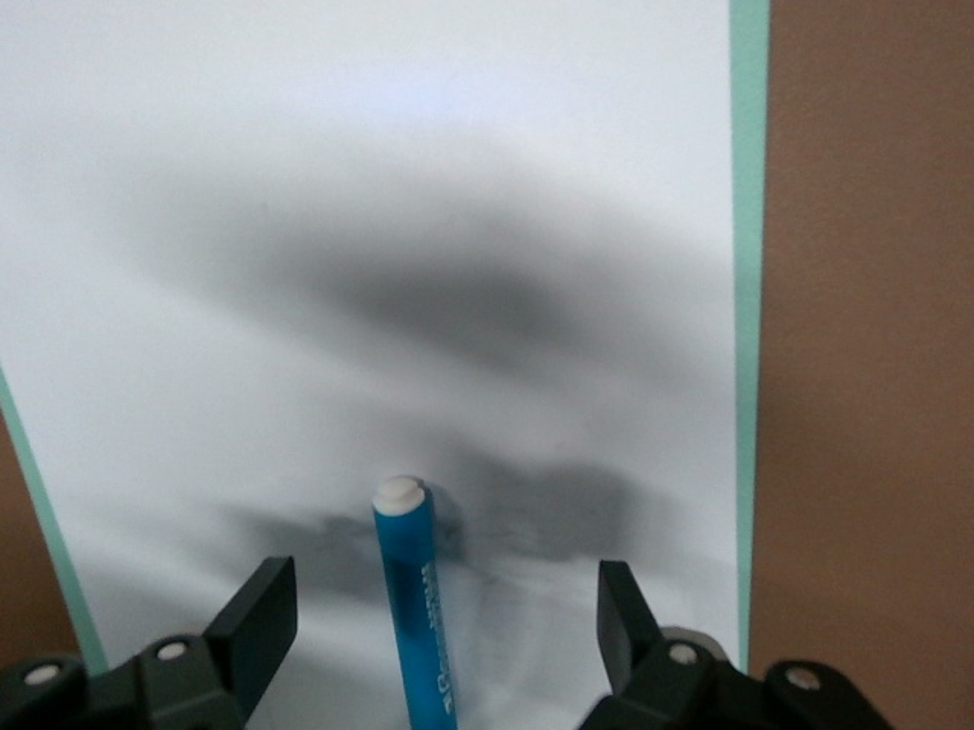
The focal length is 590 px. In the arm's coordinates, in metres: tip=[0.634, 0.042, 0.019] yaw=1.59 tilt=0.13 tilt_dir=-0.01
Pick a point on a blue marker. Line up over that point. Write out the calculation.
Blue marker: at (414, 601)
Spot straight below the gripper: (455, 543)
Error right in the picture ≈ -0.011 m
Error up in the picture ≈ -0.011 m
Picture right, in the arm's axes = (cos(yaw), sin(yaw)) = (cos(1.59), sin(1.59)) = (-0.019, 1.000)
Picture up, in the arm's axes = (-sin(yaw), cos(yaw)) = (-1.000, -0.019)
Move = error right · picture right + error up · picture up = -0.011 · (-0.019, 1.000) + (-0.011) · (-1.000, -0.019) = (0.011, -0.011) m
Target = tip + move = (0.634, 0.042) + (0.011, -0.011) = (0.645, 0.031) m
Length of the move = √(0.011² + (-0.011)²) = 0.016 m
Lined up already (within 0.02 m)? 0.016 < 0.02, so yes
